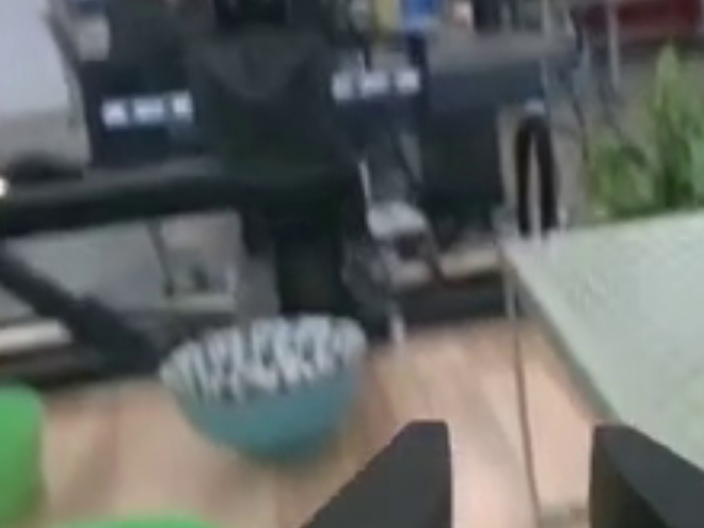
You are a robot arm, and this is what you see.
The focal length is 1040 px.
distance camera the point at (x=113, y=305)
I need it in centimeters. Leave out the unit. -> 77.5
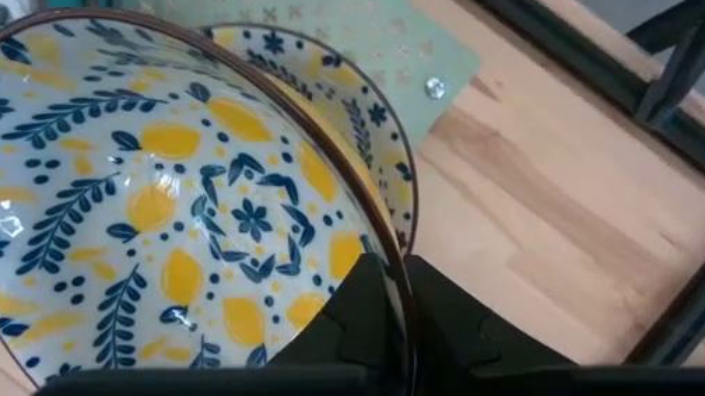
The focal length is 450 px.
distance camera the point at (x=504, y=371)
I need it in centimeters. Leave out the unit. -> 5.7
